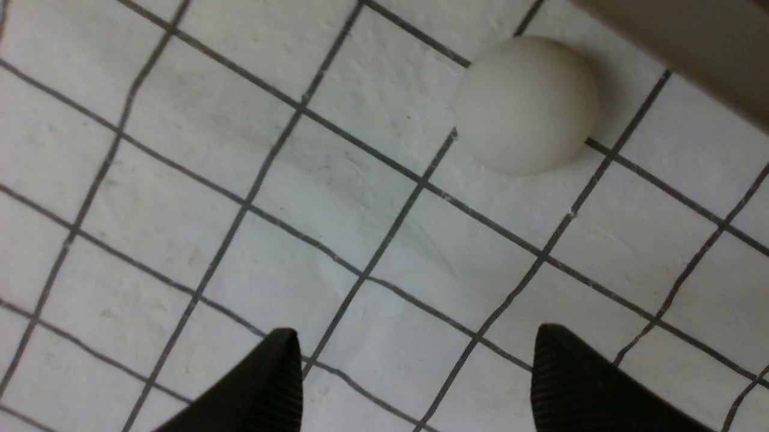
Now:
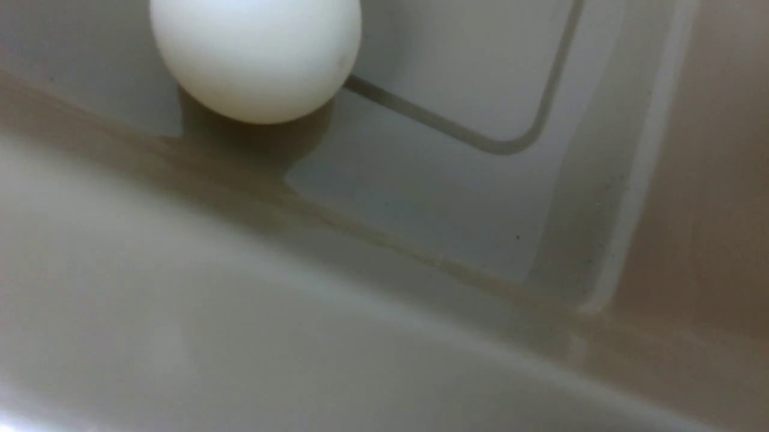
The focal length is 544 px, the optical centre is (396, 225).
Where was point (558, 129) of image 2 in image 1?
out of view
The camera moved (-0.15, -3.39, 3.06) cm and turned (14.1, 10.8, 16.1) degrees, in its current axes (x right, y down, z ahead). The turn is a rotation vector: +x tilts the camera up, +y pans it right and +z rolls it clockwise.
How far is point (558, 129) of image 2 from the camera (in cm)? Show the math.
Same point in image 1: out of view, so can't triangulate
Depth ≈ 16.6 cm
